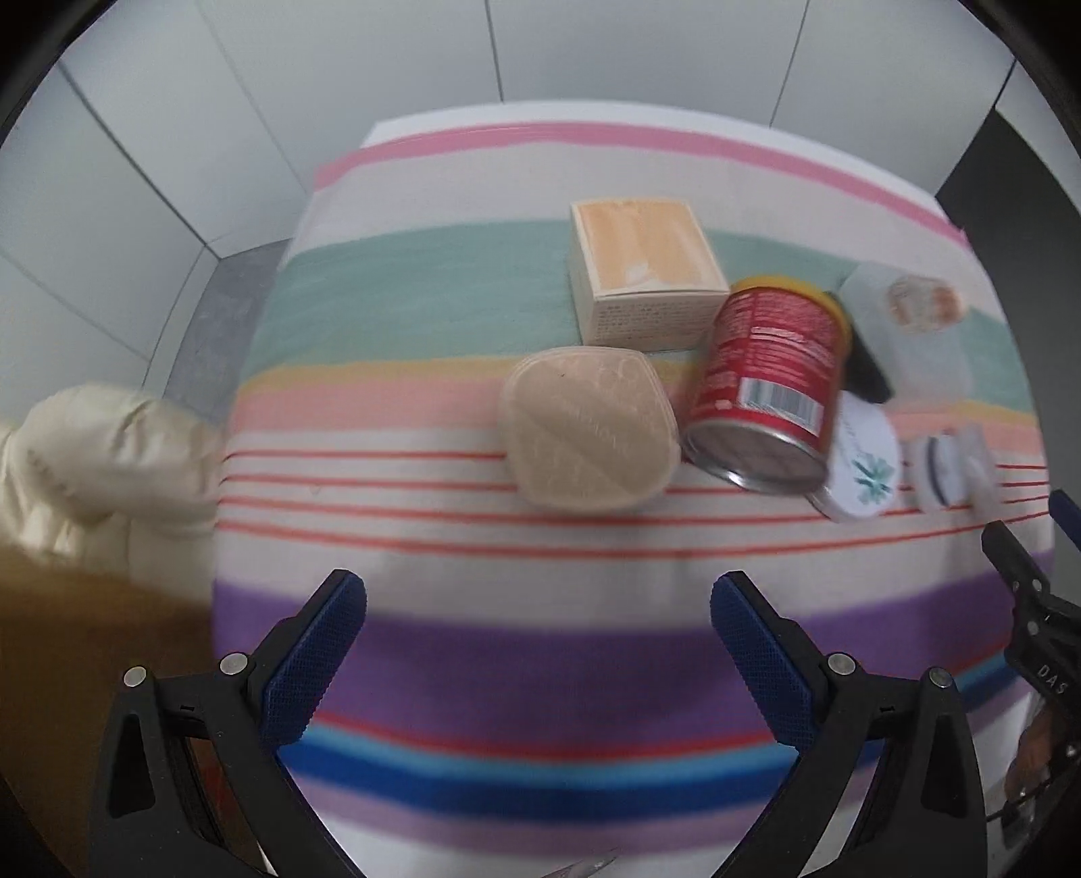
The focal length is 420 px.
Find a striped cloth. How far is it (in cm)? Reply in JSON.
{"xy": [473, 317], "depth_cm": 17.1}
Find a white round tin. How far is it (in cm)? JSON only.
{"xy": [863, 465], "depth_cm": 13.0}
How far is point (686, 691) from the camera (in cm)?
12.7
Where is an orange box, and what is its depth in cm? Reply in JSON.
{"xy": [642, 270], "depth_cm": 12.3}
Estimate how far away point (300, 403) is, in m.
0.165
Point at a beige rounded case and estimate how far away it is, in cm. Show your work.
Pixel: (587, 433)
Edge pixels: (505, 447), (672, 411)
Size in the image = √((672 - 505)² + (447 - 411)²) = 171 px
Actual size ≈ 6.6 cm
Distance from the camera = focal length · actual size / size in the image = 420 · 6.6 / 171 = 16.2 cm
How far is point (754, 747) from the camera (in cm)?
11.7
